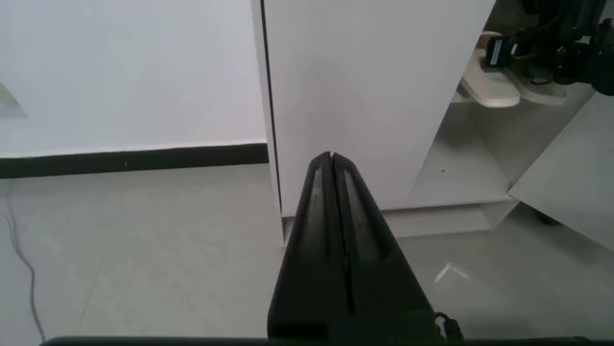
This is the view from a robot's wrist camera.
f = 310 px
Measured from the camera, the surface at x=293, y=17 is 34.0 cm away.
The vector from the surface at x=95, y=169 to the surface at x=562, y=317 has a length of 121.2 cm.
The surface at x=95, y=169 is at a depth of 84.8 cm.
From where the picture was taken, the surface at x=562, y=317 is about 68.7 cm away.
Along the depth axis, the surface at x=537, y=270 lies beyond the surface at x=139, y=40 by 12.2 cm.
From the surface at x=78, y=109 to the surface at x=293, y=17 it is 64.9 cm.
